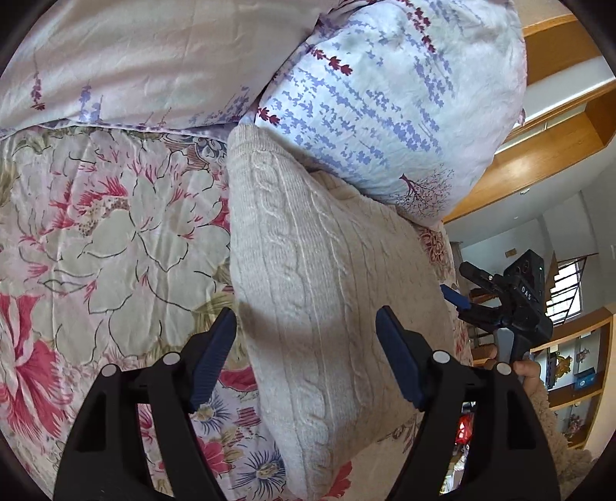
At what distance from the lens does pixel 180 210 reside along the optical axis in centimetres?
13.4

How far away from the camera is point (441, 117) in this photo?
0.590 feet

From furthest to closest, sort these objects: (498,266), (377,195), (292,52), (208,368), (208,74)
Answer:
(498,266) → (377,195) → (292,52) → (208,74) → (208,368)

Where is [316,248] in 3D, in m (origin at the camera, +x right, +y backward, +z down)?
(0.005, -0.125, -0.002)

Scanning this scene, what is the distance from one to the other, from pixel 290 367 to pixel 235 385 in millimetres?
49

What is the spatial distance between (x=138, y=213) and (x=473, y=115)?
32.9cm

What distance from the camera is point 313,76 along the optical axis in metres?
0.141

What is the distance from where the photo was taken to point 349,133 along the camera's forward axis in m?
0.174

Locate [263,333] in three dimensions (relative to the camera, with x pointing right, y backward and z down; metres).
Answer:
(-0.021, -0.109, 0.040)

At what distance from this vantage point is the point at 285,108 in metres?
0.157

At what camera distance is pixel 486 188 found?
115.7 cm

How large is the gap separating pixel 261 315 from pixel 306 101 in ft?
0.494

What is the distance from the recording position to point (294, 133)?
16.9 cm

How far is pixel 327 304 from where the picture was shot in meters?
0.117

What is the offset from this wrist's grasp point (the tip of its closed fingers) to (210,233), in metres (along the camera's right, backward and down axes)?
(-0.062, -0.014, -0.047)

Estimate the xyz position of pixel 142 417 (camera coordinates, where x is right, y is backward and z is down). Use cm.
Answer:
(-8.7, -7.9, 8.8)

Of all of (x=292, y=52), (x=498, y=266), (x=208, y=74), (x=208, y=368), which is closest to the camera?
(x=208, y=368)

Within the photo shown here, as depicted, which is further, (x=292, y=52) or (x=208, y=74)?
(x=292, y=52)

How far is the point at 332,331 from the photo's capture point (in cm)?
11.3

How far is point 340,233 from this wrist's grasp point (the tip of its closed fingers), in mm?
51

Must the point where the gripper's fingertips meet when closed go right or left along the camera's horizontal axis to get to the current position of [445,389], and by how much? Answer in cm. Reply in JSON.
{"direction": "right", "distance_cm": 4.2}

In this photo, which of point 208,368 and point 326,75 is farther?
point 326,75

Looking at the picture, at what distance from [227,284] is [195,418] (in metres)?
0.087

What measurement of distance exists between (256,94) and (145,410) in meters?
0.225

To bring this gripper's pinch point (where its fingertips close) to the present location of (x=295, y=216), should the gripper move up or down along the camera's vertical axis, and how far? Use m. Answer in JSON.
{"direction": "up", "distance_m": 0.054}

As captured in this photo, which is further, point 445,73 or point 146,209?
point 445,73
